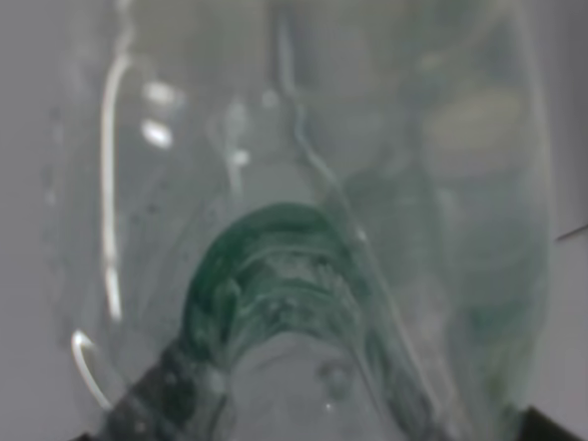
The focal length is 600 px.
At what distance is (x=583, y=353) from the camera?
49.0 cm

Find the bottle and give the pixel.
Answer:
(304, 235)

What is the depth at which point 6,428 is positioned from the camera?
0.335 meters

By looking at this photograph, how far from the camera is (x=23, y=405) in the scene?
33.8cm

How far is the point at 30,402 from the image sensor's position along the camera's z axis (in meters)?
0.339
